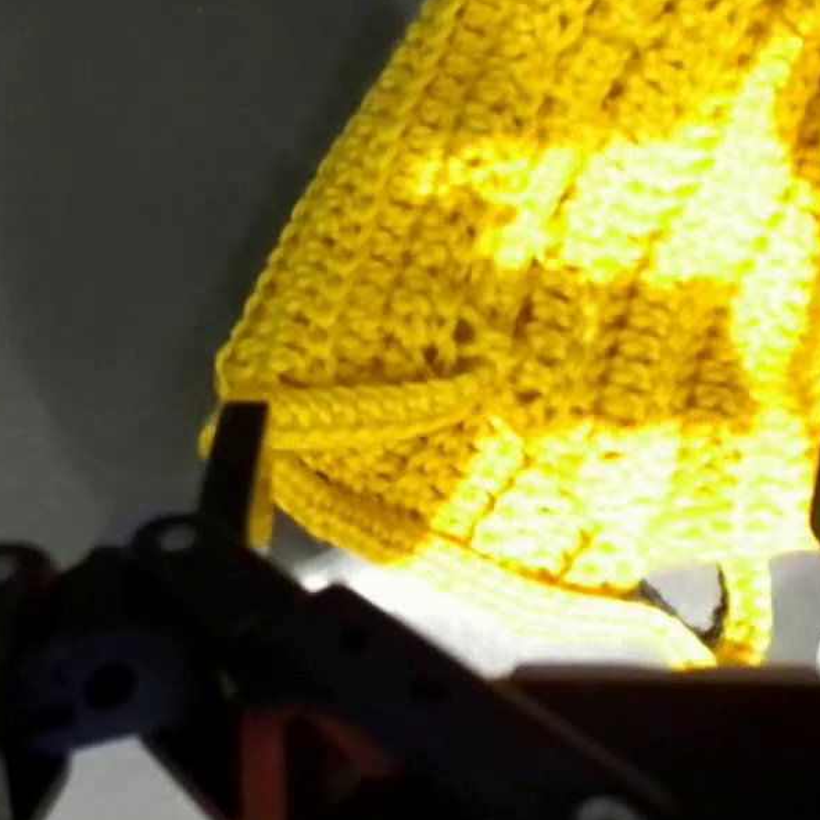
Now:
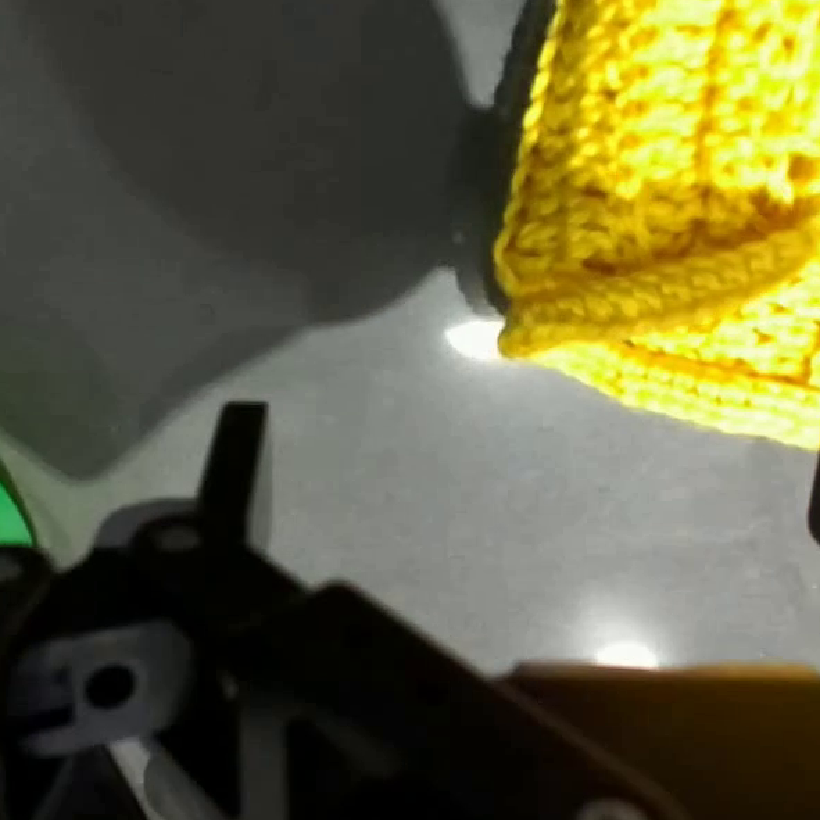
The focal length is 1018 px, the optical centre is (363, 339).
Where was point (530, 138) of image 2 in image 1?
[267, 276]
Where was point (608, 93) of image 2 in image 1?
[328, 241]
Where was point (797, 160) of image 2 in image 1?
[462, 324]
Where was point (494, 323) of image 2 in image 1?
hidden
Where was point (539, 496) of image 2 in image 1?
hidden
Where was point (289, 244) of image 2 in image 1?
[55, 331]
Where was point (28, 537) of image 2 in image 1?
out of view
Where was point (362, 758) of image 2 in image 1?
on the gripper
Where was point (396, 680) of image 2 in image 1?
on the gripper
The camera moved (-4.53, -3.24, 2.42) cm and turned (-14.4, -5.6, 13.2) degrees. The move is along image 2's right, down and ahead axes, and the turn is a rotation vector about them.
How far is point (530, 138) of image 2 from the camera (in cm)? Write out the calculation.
Same point in image 1: (267, 276)
Lens distortion: small
Corrected for the turn = (267, 276) rotated by (14.4, 5.6, -13.2) degrees = (322, 26)
Disparity in x = 322 − 530 = -208 px
Pixels from centre = 322 − 363 = -41 px
Depth = (focal length × move right − pixels from centre × move ahead) ÷ disparity = (1018 × (-4.53) − (-41) × 2.42) ÷ (-208) = (-4611.54 − (-99.22)) ÷ (-208) = -4512.32 ÷ (-208) = 21.7 cm
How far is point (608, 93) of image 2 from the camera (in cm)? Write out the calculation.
Same point in image 1: (328, 241)
Lens distortion: small
Corrected for the turn = (328, 241) rotated by (14.4, 5.6, -13.2) degrees = (375, -28)
Disparity in x = 375 − 608 = -233 px
Pixels from centre = 375 − 363 = 12 px
Depth = (focal length × move right − pixels from centre × move ahead) ÷ disparity = (1018 × (-4.53) − 12 × 2.42) ÷ (-233) = (-4611.54 − 29.04) ÷ (-233) = -4640.58 ÷ (-233) = 19.9 cm
